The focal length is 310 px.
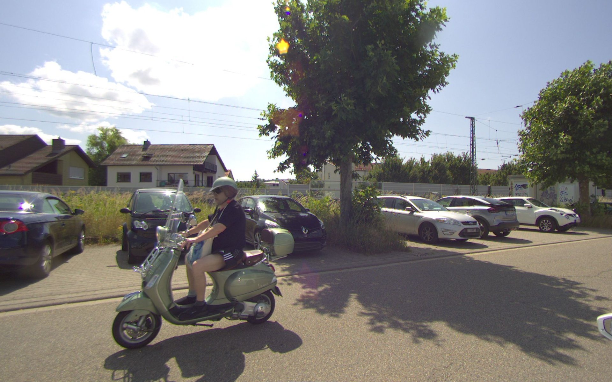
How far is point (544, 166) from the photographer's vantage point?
1739 cm

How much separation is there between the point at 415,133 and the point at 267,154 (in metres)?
5.21

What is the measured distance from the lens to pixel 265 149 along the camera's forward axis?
10.6 meters

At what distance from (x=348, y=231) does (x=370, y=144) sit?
2.52m

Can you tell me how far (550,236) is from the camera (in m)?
11.6

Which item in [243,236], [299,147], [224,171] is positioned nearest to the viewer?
[243,236]

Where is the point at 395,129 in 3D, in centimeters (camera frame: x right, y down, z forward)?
(237, -168, 853)

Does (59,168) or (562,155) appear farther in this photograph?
(59,168)

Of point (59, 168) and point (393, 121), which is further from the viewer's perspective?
point (59, 168)

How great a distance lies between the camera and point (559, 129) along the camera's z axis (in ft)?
58.5

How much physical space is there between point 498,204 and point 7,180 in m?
39.0

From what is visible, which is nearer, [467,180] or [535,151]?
[535,151]

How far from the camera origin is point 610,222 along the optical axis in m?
16.4

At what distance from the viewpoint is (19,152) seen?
105 ft

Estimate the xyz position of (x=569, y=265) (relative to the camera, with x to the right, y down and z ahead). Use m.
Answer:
(5.78, 1.55, 6.95)

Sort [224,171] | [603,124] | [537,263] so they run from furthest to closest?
[224,171]
[603,124]
[537,263]

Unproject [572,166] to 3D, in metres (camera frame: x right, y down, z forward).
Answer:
(13.97, -1.33, 16.61)

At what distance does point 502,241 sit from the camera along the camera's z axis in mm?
10090

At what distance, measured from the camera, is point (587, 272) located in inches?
255

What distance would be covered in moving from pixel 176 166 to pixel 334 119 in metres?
40.8

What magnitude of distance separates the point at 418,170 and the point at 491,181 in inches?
859

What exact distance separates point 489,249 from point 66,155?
4062 cm

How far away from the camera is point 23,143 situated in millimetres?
32249
